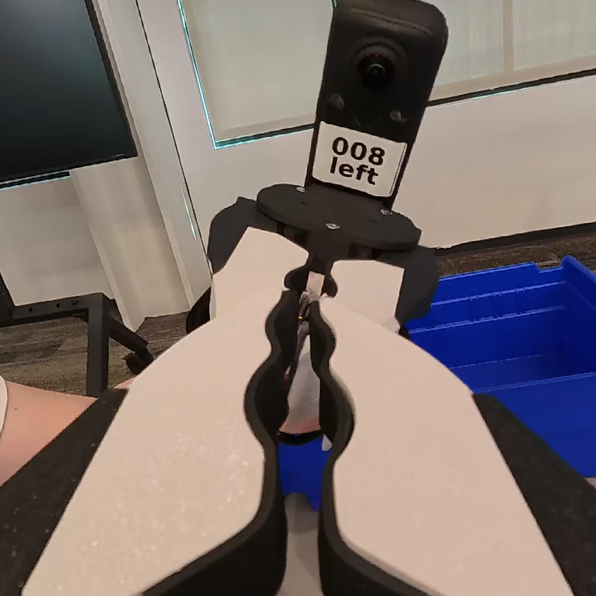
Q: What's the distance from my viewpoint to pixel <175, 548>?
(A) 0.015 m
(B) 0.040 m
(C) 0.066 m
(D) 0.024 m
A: C
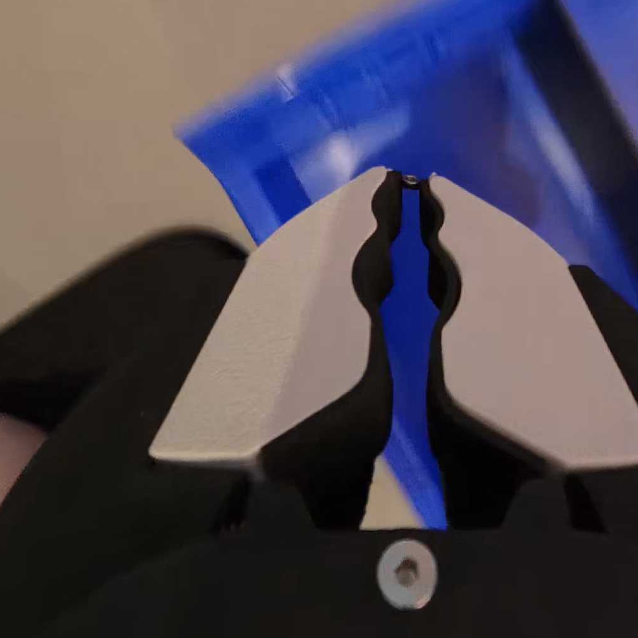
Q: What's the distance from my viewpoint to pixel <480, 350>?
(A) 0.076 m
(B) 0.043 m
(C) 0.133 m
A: A
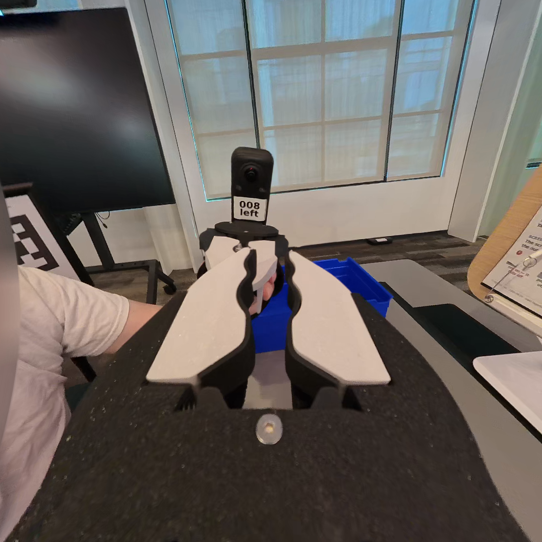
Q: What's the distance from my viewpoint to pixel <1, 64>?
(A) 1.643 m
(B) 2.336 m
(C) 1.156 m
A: C
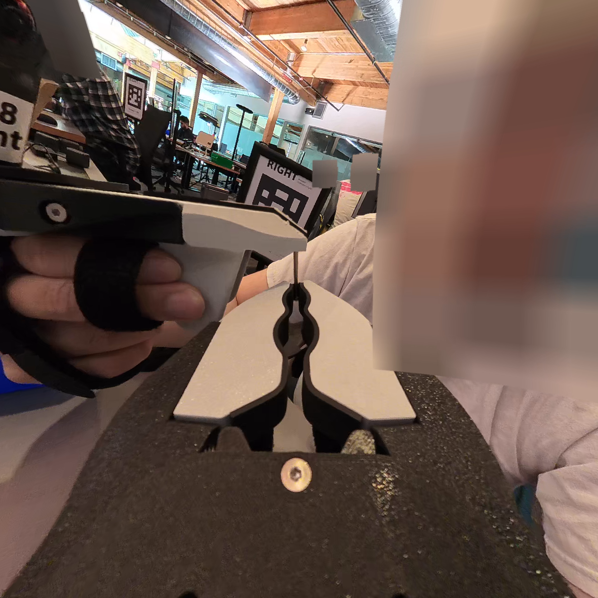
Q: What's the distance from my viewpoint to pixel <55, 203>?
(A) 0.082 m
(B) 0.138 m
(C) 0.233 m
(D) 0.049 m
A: A
